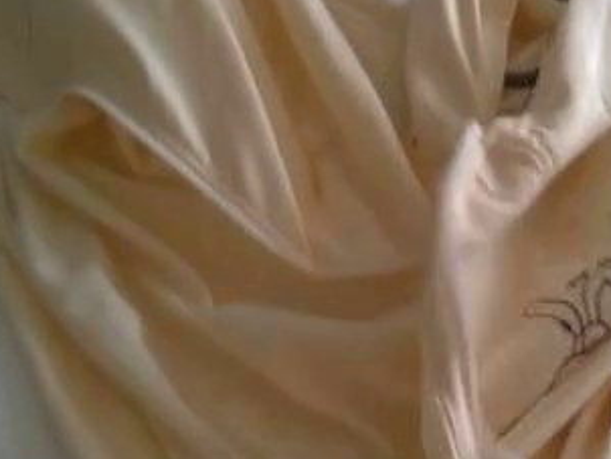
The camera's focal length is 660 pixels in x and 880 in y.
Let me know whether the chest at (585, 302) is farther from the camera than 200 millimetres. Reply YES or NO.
YES
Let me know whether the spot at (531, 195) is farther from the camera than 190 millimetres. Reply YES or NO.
YES
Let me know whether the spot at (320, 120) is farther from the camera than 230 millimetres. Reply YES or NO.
YES
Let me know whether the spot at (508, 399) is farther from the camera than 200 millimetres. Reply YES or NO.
YES
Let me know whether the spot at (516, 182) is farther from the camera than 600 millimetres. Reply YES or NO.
NO
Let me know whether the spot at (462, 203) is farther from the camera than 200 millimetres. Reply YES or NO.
YES
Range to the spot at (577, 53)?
392 millimetres
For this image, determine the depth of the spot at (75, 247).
369 millimetres
